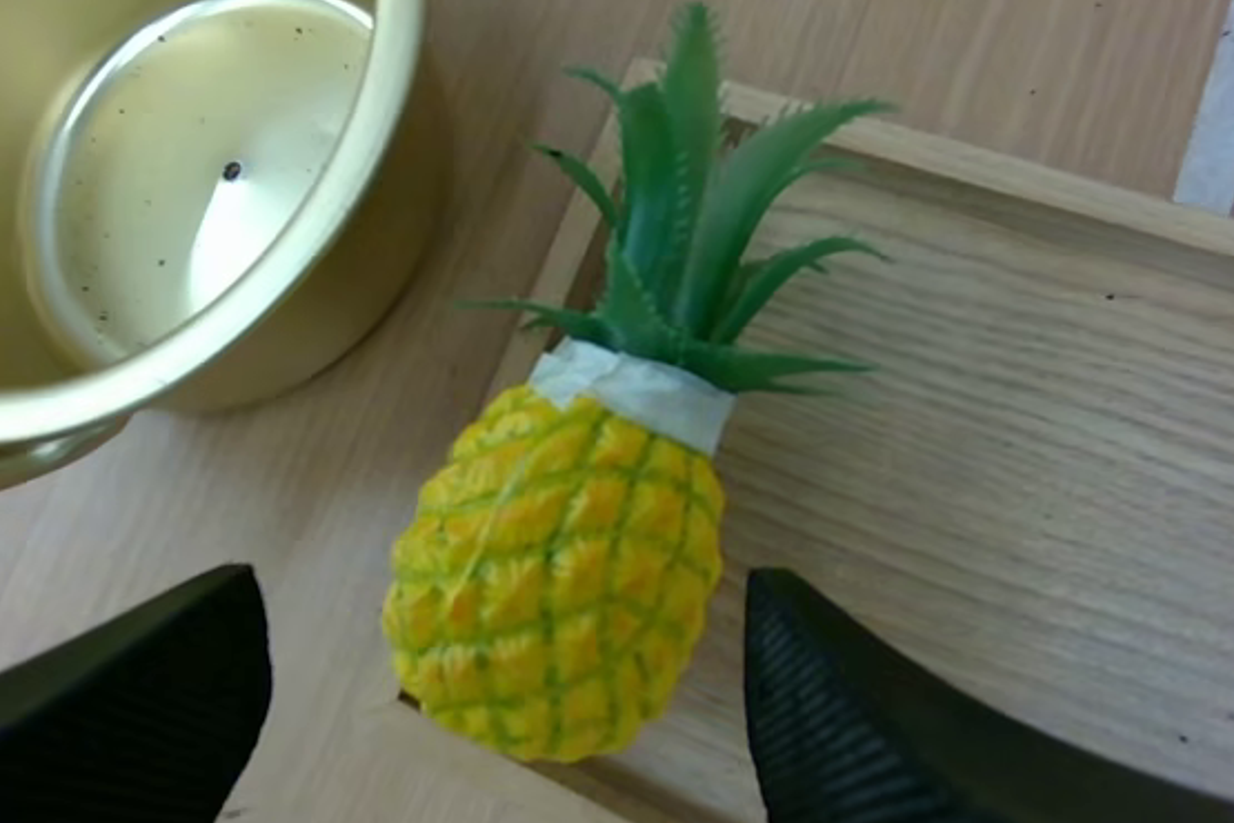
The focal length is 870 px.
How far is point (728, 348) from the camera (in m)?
0.15
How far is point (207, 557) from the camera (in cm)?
22.4
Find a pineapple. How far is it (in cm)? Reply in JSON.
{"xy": [559, 552], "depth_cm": 13.7}
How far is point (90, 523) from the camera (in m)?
0.23
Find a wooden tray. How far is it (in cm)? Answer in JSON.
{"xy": [1052, 501], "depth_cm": 17.8}
